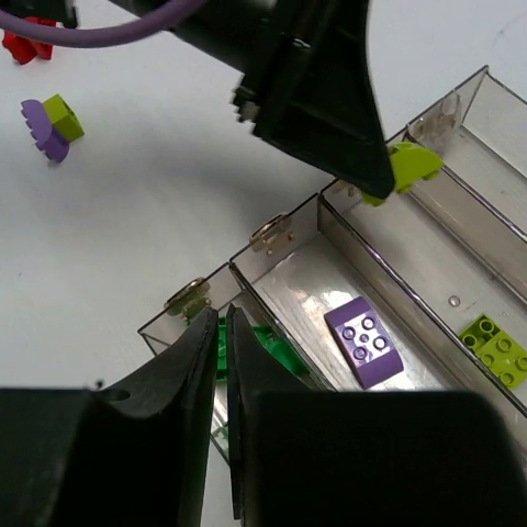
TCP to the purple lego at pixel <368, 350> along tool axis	2.6 in.
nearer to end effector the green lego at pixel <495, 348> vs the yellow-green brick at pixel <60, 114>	The green lego.
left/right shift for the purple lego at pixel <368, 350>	Right 3.8 in.
